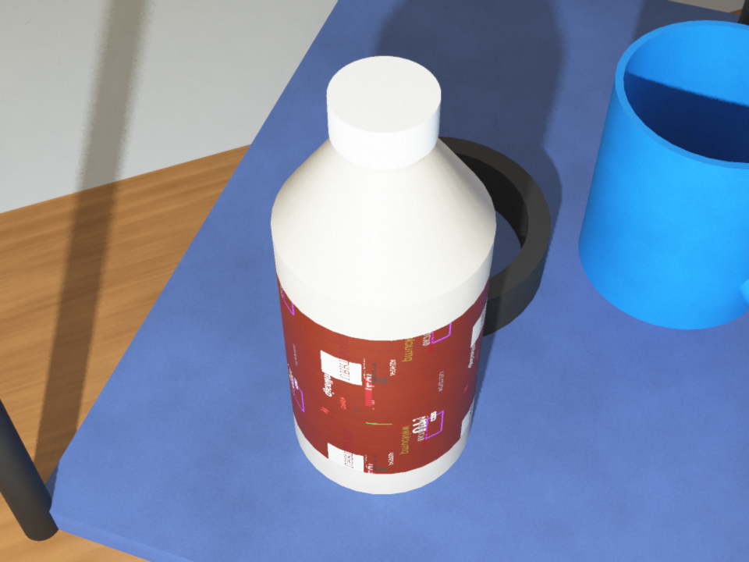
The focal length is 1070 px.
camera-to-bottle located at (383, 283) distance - 0.30m
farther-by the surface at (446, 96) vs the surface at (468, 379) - 0.16m
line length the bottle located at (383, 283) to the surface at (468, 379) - 0.07m
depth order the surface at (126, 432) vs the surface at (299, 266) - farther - the surface at (126, 432)
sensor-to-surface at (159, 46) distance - 0.56m
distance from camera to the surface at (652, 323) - 0.43m
